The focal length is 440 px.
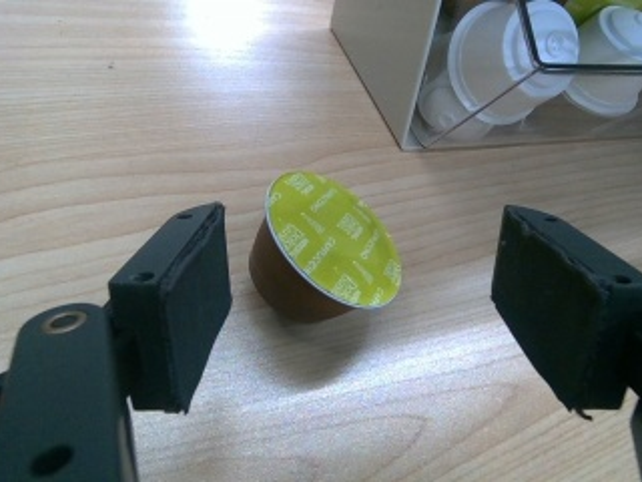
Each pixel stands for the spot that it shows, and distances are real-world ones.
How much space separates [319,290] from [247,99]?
144mm

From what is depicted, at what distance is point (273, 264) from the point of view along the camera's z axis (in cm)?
13.1

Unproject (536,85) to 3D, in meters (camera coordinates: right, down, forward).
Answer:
(0.083, -0.060, 0.164)

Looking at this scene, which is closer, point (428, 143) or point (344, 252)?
point (344, 252)

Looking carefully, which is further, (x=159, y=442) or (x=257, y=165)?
(x=257, y=165)

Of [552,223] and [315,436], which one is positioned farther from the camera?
[315,436]

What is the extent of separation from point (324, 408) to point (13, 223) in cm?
13.1

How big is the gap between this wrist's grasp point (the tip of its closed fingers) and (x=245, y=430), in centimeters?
7.5

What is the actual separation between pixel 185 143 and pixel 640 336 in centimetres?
18.6

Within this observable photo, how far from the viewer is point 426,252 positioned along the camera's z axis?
190mm

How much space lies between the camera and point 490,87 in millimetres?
177

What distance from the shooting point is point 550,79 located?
0.528 ft

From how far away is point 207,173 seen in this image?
194mm

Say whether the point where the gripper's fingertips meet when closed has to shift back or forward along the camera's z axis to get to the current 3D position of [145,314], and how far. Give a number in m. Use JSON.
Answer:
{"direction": "back", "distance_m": 0.035}

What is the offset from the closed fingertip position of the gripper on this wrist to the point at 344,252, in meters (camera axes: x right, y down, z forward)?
(-0.001, 0.008, 0.029)

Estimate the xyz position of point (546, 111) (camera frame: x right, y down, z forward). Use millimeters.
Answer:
(109, -63, 206)

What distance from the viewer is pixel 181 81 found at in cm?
22.9

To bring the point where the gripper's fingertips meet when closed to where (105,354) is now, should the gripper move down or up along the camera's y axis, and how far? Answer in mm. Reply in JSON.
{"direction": "down", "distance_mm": 21}

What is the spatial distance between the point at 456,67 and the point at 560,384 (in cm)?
14.9

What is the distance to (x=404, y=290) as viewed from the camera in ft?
0.576

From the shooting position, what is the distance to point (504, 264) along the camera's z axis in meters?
0.103

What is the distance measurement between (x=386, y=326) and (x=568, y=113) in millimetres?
145

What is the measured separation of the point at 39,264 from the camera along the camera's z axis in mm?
155

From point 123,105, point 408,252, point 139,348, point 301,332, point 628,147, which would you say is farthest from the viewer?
point 628,147

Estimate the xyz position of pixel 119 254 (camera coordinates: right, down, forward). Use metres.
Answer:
(-0.074, 0.005, 0.163)

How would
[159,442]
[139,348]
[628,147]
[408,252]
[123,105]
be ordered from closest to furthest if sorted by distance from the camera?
[139,348]
[159,442]
[408,252]
[123,105]
[628,147]

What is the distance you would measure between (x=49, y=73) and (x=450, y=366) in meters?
0.228
